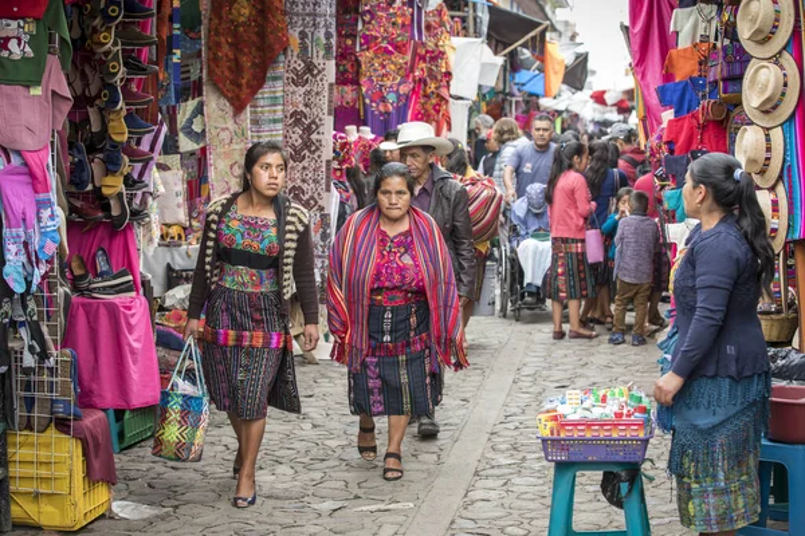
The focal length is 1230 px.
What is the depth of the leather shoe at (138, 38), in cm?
668.0
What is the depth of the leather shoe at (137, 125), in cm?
685.9
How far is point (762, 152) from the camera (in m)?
6.965
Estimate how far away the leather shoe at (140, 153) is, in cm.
684.8
